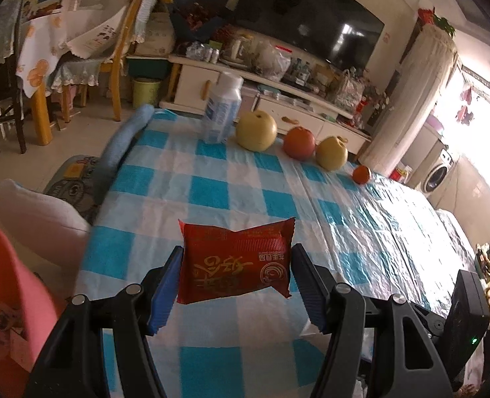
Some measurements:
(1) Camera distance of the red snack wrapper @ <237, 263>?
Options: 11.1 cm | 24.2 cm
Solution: 11.1 cm
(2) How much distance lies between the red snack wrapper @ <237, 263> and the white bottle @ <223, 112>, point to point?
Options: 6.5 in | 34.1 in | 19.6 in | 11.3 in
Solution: 11.3 in
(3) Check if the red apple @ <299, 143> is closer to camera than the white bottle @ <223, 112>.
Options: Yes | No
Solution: No
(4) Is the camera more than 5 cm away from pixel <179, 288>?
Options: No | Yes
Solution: Yes
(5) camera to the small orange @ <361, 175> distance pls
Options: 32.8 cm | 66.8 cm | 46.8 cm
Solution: 46.8 cm
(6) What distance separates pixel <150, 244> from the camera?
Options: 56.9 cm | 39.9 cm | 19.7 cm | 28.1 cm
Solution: 19.7 cm
